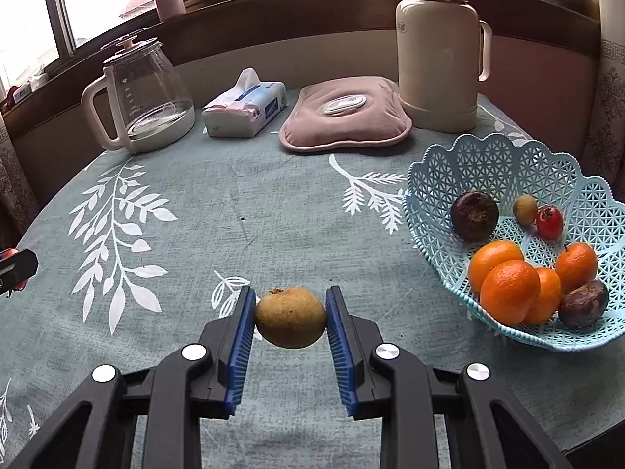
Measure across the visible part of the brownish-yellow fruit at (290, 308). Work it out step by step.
True size ≈ 2.5 cm
Opposite edges: (290, 287), (290, 349)
Size in the image = 349 − 287 = 62 px
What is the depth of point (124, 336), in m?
0.209
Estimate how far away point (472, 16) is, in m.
0.267
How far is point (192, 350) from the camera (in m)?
0.077
